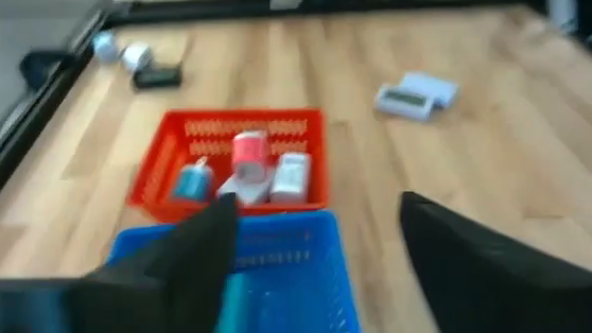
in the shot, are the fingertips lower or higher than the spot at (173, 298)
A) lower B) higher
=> B
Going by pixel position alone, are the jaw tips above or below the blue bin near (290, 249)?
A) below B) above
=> B
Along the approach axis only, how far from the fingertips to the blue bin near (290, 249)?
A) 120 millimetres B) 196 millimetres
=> A
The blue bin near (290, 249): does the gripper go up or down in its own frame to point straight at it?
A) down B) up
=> A
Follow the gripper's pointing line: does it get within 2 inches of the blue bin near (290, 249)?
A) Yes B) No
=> B
